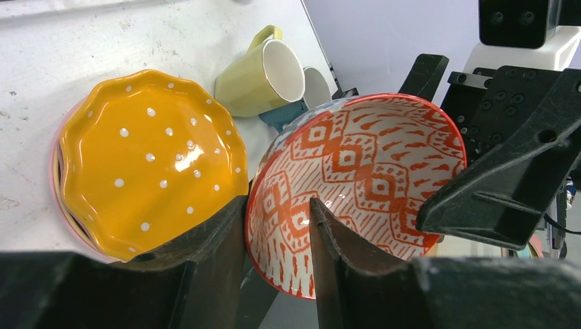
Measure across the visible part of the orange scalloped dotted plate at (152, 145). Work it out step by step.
True size ≈ 18.9 cm
Opposite edges: (64, 202), (225, 110)
Size in the image = √((225 − 64)² + (202 − 110)²) = 185 px
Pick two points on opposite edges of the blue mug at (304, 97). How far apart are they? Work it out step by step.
True size ≈ 11.2 cm
Opposite edges: (275, 128), (324, 77)
Size in the image = √((324 − 275)² + (128 − 77)²) = 71 px
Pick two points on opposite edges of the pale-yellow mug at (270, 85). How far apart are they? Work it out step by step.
True size ≈ 8.3 cm
Opposite edges: (241, 58), (288, 103)
Size in the image = √((288 − 241)² + (103 − 58)²) = 65 px
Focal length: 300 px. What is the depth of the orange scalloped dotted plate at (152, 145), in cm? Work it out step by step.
Distance from the camera = focal length × true size / size in the image = 300 × 18.9 / 185 = 30.6 cm
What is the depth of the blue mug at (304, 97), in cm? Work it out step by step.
Distance from the camera = focal length × true size / size in the image = 300 × 11.2 / 71 = 47.3 cm
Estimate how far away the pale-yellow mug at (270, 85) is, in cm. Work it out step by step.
Distance from the camera = focal length × true size / size in the image = 300 × 8.3 / 65 = 38.3 cm
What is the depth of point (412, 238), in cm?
17.7
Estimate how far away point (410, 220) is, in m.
0.180
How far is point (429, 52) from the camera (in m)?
0.661
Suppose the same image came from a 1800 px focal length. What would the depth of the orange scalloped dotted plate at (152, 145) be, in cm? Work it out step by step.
Distance from the camera = focal length × true size / size in the image = 1800 × 18.9 / 185 = 183.9 cm
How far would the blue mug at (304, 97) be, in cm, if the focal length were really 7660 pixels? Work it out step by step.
Distance from the camera = focal length × true size / size in the image = 7660 × 11.2 / 71 = 1208.3 cm
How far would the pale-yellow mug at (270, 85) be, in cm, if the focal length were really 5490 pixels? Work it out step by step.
Distance from the camera = focal length × true size / size in the image = 5490 × 8.3 / 65 = 701.0 cm
